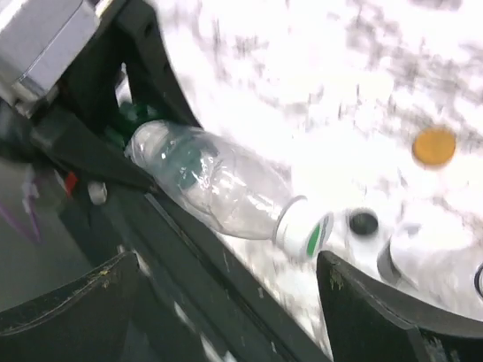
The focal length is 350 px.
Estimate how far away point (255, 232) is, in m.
0.195
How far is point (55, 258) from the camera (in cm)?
51.7
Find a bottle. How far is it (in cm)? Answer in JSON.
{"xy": [215, 179], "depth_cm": 19.6}
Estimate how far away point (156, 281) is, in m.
0.453
